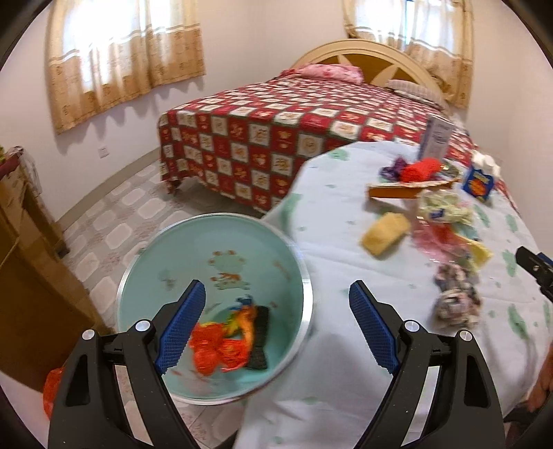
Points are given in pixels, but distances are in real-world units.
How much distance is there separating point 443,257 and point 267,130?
64.2 cm

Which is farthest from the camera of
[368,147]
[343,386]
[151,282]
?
[368,147]

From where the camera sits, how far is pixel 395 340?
0.202ft

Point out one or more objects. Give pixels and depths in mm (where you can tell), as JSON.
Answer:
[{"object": "round table", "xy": [346, 263], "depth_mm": 208}, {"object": "wooden cabinet", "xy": [31, 276]}, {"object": "orange bag", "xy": [52, 387]}, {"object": "teal basin", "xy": [221, 249], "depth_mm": 306}, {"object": "bed", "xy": [277, 138], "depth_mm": 677}]

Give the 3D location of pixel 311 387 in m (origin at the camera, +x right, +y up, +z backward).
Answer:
(0.031, -0.143, -0.150)

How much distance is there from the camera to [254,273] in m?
0.332

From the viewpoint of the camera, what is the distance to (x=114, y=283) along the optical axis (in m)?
0.826

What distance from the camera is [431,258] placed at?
0.214 m

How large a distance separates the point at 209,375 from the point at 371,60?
268.0 cm

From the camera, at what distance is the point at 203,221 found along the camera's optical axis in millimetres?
268

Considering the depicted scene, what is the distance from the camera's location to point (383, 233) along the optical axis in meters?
0.209

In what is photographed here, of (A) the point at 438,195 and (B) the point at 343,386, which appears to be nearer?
(B) the point at 343,386

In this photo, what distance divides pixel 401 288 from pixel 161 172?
1330mm

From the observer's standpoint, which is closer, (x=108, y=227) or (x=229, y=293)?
(x=229, y=293)

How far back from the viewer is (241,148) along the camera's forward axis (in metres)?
0.787

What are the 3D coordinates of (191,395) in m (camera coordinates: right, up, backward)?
(-0.071, -0.141, -0.126)

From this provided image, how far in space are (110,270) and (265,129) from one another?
1.053 m

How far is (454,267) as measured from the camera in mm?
176
